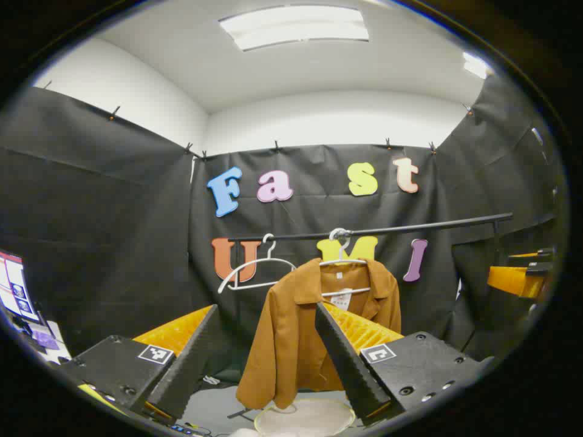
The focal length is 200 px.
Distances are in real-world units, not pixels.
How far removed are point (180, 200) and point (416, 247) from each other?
1406 millimetres

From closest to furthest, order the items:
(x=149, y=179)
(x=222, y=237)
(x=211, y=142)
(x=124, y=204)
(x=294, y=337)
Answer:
1. (x=294, y=337)
2. (x=124, y=204)
3. (x=149, y=179)
4. (x=222, y=237)
5. (x=211, y=142)

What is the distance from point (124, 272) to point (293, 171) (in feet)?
3.61

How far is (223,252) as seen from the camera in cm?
104.8

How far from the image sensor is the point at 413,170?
0.98 m

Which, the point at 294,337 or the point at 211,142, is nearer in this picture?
the point at 294,337

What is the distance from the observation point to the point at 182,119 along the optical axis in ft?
4.84

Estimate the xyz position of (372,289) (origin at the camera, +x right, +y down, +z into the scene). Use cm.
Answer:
(21.6, 20.6, 44.4)

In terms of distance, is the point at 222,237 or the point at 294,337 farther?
the point at 222,237

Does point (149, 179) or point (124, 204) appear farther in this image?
point (149, 179)

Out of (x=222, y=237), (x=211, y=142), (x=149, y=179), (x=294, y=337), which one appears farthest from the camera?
(x=211, y=142)

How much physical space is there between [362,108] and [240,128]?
121.1 centimetres

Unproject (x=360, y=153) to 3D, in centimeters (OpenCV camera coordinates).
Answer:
(42.9, -44.6, 107.9)

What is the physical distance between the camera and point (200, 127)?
1729 mm

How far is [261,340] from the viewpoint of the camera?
37.6 cm

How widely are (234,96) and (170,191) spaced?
1554 mm

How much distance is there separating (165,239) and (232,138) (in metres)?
1.28

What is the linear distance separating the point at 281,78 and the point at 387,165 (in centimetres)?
148.4

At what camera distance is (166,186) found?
944 millimetres

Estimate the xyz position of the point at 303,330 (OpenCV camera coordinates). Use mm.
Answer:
(39, 309, 402)

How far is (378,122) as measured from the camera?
1.40 m

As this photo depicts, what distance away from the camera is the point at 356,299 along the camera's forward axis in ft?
1.49

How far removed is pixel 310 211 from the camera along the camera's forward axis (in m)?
1.06
